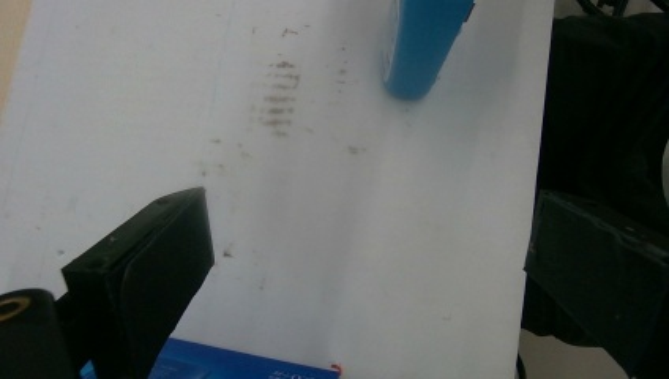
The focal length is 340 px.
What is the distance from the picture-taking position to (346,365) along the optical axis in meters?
0.286

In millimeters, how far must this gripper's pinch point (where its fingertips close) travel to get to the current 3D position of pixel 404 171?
198

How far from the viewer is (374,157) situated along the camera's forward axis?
1.004 ft

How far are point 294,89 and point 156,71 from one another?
13.4cm

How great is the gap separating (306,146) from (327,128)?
0.024 metres

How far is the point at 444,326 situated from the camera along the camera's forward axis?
0.940 feet

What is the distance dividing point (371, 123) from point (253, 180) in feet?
0.388

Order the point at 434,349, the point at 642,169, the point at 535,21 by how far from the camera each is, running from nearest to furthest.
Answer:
the point at 434,349 → the point at 535,21 → the point at 642,169

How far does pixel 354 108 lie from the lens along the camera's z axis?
12.29 inches

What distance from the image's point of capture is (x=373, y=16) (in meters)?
0.322

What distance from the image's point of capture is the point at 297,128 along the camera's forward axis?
0.312 m

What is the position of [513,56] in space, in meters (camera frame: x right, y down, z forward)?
(0.164, -0.123, 0.312)

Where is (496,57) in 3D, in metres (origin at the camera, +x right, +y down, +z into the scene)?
(0.148, -0.121, 0.312)

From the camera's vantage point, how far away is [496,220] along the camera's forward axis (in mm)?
295

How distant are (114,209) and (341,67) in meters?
0.246

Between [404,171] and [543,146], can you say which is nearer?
[404,171]

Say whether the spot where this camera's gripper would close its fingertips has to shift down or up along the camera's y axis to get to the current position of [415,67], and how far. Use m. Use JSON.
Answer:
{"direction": "up", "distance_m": 0.098}

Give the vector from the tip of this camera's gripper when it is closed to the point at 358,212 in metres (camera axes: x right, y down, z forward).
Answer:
(0.011, 0.012, 0.187)

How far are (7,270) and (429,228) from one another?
0.382 metres

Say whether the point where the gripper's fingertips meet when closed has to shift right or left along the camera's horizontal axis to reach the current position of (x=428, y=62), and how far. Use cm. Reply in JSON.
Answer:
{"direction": "right", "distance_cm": 5.7}

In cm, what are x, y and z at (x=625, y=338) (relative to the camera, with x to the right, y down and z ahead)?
(5.6, 2.9, 6.5)

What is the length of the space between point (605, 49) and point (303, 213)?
1.326 feet

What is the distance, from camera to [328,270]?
296 millimetres

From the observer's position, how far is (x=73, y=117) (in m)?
0.324

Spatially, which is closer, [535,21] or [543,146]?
[535,21]

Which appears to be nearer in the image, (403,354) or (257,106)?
(403,354)

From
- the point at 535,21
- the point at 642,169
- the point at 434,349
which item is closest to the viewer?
the point at 434,349
